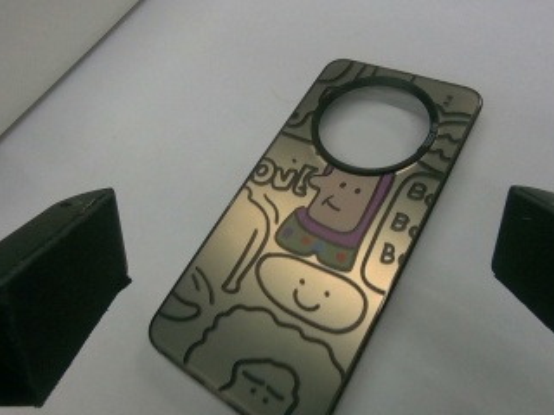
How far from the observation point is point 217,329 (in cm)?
14.4

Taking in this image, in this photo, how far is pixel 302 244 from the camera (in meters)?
0.152

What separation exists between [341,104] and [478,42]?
0.079 m

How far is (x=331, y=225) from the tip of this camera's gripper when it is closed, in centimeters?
4.2

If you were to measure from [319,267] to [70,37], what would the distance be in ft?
0.769

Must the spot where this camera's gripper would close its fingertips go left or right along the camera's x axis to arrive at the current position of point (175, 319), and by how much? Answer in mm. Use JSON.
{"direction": "left", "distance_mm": 51}

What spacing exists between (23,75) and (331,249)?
0.227 m

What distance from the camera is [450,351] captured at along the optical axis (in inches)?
5.16

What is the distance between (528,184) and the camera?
0.152 m

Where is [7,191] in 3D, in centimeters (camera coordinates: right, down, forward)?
(-16.1, -1.0, 22.5)

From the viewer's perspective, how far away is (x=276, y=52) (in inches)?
8.94

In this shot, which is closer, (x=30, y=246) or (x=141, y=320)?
(x=30, y=246)

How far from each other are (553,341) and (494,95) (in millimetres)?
112

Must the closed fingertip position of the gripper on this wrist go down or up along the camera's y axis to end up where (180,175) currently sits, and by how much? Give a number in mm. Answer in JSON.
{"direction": "up", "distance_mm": 23}

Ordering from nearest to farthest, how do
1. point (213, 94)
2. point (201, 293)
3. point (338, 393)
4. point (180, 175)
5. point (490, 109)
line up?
point (338, 393), point (201, 293), point (490, 109), point (180, 175), point (213, 94)

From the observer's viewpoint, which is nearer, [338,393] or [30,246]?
[30,246]

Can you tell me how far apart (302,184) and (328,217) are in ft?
0.067

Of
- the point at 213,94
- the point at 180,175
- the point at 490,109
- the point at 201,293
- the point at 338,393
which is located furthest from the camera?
the point at 213,94

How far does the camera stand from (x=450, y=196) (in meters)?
0.158

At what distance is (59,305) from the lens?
0.066 metres

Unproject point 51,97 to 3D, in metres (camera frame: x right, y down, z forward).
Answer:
(-0.155, -0.075, 0.258)

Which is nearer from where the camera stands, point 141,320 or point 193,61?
point 141,320

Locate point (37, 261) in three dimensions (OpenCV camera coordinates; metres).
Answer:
(-0.039, 0.009, 0.061)

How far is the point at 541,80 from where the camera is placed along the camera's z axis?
17.4 cm

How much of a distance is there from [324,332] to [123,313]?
0.093 meters

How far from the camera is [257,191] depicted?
0.555 ft

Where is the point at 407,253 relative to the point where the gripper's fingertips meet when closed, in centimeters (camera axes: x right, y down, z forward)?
(3.9, 1.1, 2.8)
